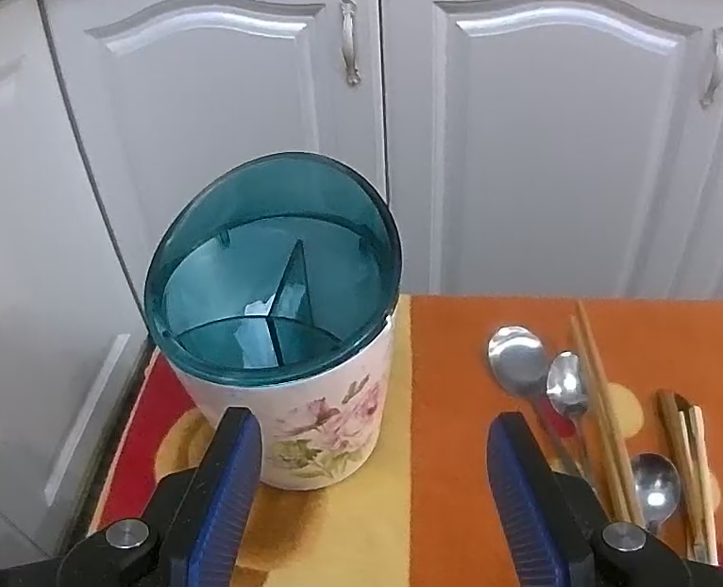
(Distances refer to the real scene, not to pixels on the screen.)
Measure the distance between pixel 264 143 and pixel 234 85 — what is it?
0.300 ft

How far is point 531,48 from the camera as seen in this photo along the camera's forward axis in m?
0.61

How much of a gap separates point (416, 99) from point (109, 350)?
0.64m

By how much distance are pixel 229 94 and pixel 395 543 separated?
0.60m

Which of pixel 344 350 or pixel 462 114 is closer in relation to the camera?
pixel 344 350

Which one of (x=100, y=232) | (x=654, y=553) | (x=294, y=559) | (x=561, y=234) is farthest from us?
(x=100, y=232)

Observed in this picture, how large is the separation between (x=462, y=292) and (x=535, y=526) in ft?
2.67

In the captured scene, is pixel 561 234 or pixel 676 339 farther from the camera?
pixel 561 234

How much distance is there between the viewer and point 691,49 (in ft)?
1.88

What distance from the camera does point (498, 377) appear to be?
14.15 inches

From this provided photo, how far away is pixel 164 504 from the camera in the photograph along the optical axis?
8.9 cm

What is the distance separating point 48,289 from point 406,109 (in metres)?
0.54

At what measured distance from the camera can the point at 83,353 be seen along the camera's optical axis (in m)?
0.83

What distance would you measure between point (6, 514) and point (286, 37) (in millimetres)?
702

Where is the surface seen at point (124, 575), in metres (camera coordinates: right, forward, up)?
(-0.034, 0.070, -0.040)

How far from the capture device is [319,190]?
0.29 m

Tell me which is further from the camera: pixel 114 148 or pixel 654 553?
pixel 114 148

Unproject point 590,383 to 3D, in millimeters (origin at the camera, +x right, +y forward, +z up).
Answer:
(139, 331, -55)

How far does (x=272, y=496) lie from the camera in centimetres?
31.0

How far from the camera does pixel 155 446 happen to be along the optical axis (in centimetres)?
33.7

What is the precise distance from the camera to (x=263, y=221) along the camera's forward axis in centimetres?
30.8

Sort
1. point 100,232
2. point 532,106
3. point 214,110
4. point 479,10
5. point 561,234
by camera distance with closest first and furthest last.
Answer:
point 479,10 < point 532,106 < point 214,110 < point 561,234 < point 100,232

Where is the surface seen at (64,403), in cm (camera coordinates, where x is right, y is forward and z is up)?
(-44.2, 77.5, -16.4)
